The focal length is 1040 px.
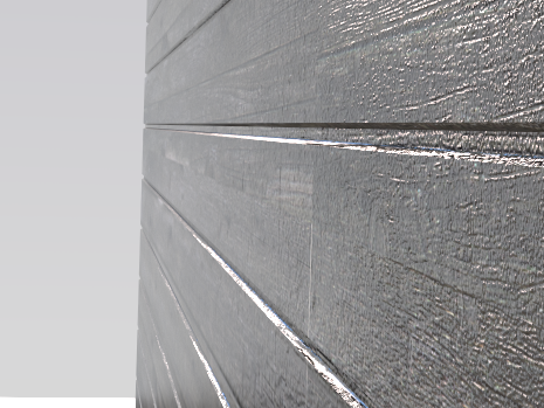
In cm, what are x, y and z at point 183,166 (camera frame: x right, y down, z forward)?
(-12, -5, 145)

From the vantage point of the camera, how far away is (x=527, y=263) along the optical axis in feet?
1.05

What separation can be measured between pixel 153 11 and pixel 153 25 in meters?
0.07

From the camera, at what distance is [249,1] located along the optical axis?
868mm

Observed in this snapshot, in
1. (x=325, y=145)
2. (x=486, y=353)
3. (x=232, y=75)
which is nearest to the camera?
(x=486, y=353)

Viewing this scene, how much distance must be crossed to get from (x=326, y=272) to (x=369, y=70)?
0.13m

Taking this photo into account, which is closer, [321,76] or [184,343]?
[321,76]

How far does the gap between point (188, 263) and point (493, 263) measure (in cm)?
101

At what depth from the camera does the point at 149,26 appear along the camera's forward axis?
241 cm

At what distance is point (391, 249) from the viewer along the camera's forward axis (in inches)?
17.9

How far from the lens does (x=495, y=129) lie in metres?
0.35

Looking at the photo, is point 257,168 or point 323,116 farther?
point 257,168

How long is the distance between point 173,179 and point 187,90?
0.23 m

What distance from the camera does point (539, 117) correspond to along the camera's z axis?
0.31 m

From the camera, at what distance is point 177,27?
5.26 feet

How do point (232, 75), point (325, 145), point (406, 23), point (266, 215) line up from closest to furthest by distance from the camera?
point (406, 23)
point (325, 145)
point (266, 215)
point (232, 75)

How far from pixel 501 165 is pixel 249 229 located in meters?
0.51

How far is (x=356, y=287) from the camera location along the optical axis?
513 mm

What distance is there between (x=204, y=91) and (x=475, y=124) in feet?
2.81

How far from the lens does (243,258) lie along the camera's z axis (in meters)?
0.87

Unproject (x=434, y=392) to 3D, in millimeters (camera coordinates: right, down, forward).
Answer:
(60, 70, 399)

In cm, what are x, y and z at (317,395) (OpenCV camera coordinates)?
(2, 11, 59)

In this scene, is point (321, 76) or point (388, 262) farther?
point (321, 76)
